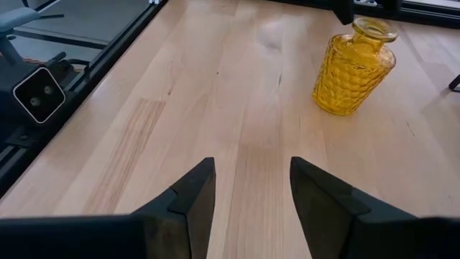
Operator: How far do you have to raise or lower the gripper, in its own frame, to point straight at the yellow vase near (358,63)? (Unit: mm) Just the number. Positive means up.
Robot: 36
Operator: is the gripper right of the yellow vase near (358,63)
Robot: Nope.
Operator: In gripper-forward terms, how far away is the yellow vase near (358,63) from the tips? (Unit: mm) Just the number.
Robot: 154
